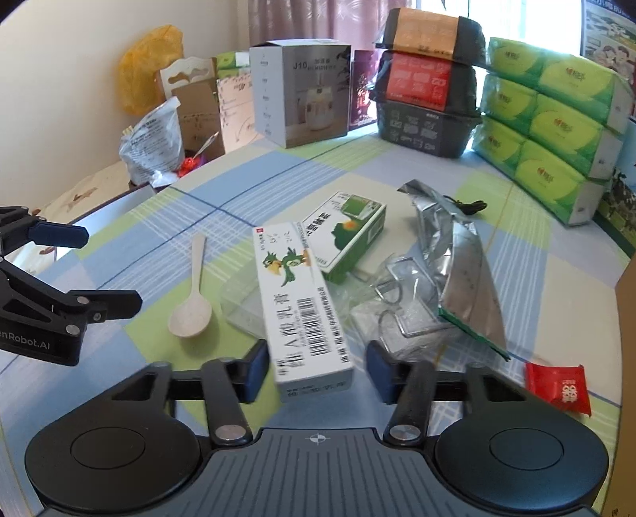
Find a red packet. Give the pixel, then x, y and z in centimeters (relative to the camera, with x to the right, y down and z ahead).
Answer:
(557, 385), at (17.6, 8.1, 15.4)

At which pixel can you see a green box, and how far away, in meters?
[350,234], 0.254 meters

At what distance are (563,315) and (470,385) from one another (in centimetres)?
24.3

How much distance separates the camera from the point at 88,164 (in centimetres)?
114.2

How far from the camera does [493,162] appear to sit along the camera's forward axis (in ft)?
1.473

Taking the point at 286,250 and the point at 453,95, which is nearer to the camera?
the point at 286,250

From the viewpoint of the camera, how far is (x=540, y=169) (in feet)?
1.126

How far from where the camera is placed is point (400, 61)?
1.267 ft

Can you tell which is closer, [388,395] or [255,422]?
[388,395]

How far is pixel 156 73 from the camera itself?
0.976m

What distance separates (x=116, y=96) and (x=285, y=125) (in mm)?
1326

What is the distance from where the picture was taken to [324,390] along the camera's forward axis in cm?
14.4

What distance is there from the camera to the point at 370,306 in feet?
0.780

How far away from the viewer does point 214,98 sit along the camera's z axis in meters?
0.911

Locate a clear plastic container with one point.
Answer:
(243, 306)

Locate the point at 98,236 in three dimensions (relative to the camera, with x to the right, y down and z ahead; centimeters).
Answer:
(-28.9, -5.2, 31.3)

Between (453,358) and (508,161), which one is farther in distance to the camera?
(508,161)

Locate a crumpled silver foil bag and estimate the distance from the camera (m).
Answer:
(457, 259), 0.190 m

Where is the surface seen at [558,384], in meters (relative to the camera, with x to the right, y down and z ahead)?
(0.177, 0.080, 0.154)

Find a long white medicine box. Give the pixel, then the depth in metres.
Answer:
[301,302], 0.164 metres

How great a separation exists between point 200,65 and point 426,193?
1461 millimetres

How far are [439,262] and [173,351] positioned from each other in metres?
0.213
